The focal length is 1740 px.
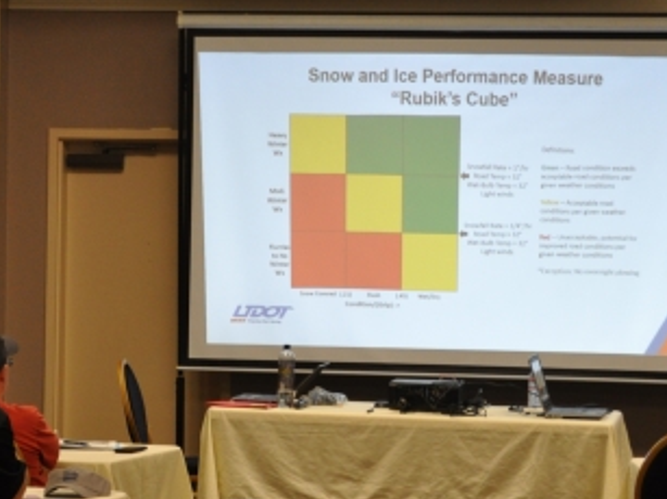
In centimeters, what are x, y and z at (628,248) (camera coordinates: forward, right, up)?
(882, 149, 0)

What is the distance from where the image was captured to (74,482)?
526cm

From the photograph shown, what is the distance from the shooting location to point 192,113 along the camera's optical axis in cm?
906

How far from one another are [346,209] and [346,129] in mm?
414

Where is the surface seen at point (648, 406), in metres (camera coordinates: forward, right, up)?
(9.05, 1.63, -0.82)

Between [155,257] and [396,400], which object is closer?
[396,400]

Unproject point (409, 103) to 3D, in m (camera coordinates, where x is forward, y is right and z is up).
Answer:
(8.95, 0.39, 0.75)

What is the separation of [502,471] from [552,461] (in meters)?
0.21

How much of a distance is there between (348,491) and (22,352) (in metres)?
2.85

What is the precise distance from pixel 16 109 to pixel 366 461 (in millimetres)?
3341

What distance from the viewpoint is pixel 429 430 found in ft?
23.9

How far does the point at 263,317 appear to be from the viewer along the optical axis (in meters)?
9.06

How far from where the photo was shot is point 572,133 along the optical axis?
8838 mm

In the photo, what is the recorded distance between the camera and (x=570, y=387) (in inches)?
359

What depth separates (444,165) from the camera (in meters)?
8.92

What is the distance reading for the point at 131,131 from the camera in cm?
938

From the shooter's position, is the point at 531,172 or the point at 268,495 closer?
the point at 268,495

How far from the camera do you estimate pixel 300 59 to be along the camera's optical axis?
901 centimetres

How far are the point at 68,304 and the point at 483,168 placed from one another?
95.5 inches

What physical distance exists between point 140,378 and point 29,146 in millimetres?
1414

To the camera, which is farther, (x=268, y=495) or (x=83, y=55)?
(x=83, y=55)
